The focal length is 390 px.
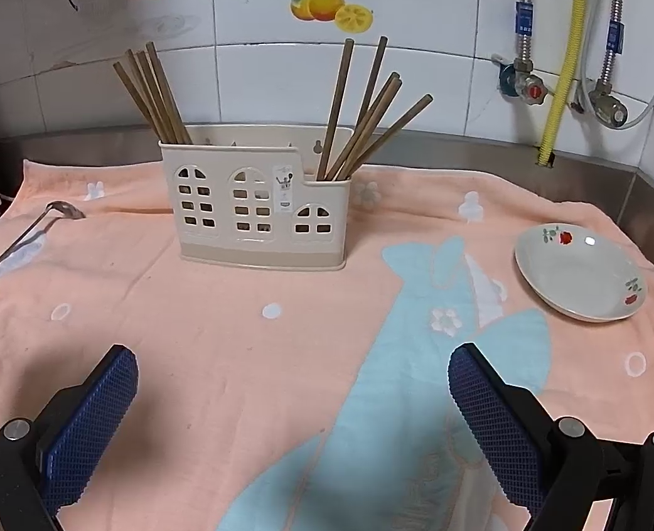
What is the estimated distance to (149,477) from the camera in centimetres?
22.8

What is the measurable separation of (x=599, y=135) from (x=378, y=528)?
1.855ft

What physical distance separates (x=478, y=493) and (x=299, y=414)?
0.501 ft

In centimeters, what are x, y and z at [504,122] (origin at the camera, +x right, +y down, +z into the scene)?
(24.5, -18.7, 46.0)

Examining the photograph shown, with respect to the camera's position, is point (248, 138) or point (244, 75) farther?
point (244, 75)

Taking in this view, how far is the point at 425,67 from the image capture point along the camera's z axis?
0.427 metres

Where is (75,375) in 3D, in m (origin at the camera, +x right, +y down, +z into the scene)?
(-0.225, 0.104, 0.287)

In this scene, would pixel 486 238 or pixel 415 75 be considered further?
pixel 486 238

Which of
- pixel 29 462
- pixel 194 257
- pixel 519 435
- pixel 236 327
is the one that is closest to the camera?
pixel 29 462

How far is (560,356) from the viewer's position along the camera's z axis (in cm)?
32.9

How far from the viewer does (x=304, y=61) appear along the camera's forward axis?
433mm

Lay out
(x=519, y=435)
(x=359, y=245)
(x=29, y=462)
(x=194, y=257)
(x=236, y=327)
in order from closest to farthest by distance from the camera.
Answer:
(x=29, y=462), (x=519, y=435), (x=236, y=327), (x=194, y=257), (x=359, y=245)

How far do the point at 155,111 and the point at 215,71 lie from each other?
160 mm

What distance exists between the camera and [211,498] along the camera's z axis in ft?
0.732

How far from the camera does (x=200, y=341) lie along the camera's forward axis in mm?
338

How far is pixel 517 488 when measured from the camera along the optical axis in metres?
0.068

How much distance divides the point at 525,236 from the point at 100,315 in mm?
504

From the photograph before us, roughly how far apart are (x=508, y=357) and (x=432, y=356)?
0.077m

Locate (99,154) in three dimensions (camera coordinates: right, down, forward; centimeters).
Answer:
(-34.4, -16.7, 49.6)

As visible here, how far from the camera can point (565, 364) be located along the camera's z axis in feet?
1.049

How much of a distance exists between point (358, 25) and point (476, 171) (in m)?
0.240

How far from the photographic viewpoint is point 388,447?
0.265 metres
